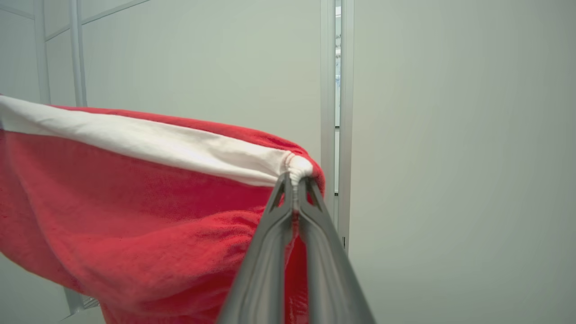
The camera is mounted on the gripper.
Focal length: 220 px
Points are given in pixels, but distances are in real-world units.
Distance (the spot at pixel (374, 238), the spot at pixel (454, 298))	203 mm
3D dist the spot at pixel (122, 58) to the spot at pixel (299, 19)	541 mm
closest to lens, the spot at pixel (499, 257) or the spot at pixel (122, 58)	the spot at pixel (499, 257)
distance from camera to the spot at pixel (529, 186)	373 mm
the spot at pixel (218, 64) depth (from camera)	567 mm
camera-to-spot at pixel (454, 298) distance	454 mm
